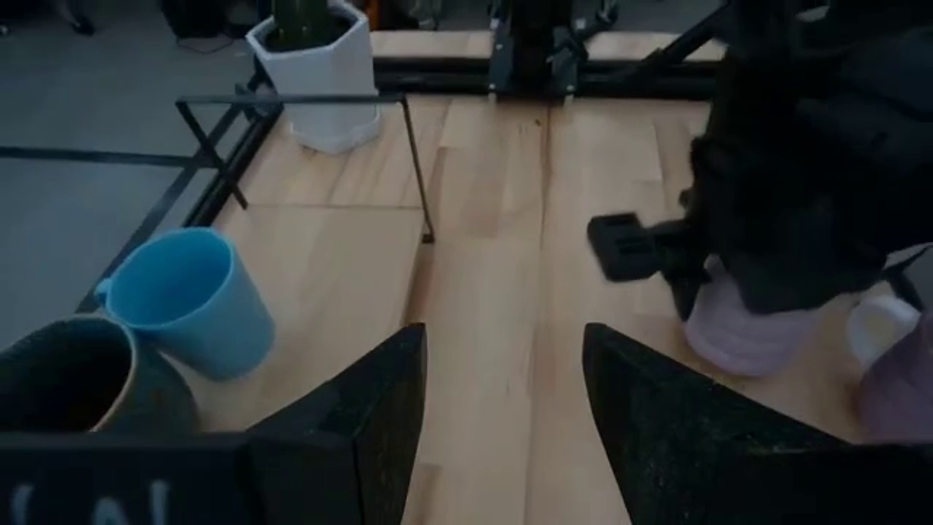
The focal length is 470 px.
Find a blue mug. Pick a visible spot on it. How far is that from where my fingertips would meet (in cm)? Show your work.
Where the fingertips would meet: pixel (513, 349), depth ≈ 11.0 cm
Blue mug: pixel (180, 292), depth ≈ 37.0 cm
Ahead = object depth − fingertip depth = 37.0 − 11.0 = 26.0 cm
Right of the fingertips ≈ -23.9 cm
Down from the fingertips ≈ 0.1 cm
Distance = √(ahead² + right² + down²) = √(26.0² + (-23.9)² + 0.1²) = 35.3 cm
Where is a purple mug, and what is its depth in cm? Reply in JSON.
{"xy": [747, 341], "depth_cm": 36.7}
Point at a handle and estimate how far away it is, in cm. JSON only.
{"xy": [885, 306], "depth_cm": 35.0}
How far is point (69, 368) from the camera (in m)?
0.30
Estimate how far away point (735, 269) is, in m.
0.28
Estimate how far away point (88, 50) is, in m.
2.80
